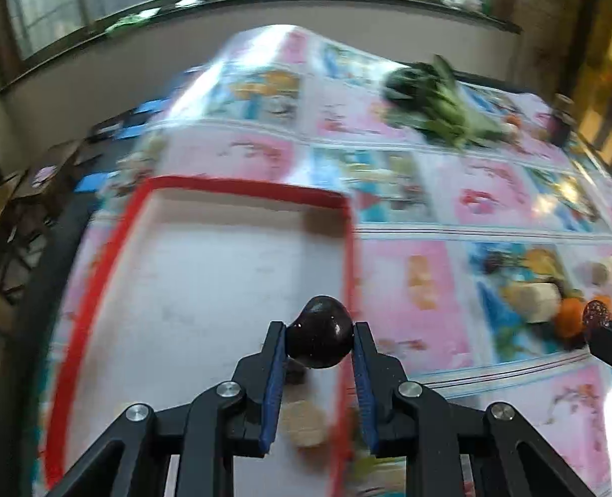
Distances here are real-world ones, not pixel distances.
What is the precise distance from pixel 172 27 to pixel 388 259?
1.324 meters

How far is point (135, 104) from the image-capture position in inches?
47.05

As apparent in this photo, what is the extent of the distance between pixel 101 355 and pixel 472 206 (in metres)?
0.389

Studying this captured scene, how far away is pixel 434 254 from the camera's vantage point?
0.872 feet

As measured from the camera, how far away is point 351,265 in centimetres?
23.2

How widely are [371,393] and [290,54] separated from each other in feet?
1.664

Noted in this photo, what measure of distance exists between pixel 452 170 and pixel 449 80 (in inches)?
8.77

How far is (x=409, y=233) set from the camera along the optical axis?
28.1 centimetres

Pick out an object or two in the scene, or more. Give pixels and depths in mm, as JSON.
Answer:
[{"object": "red-rimmed tray", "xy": [242, 185], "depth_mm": 277}, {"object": "dark glossy fruit", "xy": [319, 338], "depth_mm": 111}]

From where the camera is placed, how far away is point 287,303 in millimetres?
236

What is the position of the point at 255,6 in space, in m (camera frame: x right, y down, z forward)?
(-0.213, -0.956, 0.936)

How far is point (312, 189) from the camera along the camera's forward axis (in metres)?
0.272

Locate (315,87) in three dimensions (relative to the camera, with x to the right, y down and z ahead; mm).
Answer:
(13, -243, 421)

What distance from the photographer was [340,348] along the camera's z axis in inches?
4.42

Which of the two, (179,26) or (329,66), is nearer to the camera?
(329,66)

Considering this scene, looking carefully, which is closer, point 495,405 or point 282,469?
point 495,405

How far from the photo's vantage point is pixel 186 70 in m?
1.115

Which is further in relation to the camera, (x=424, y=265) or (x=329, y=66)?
(x=329, y=66)
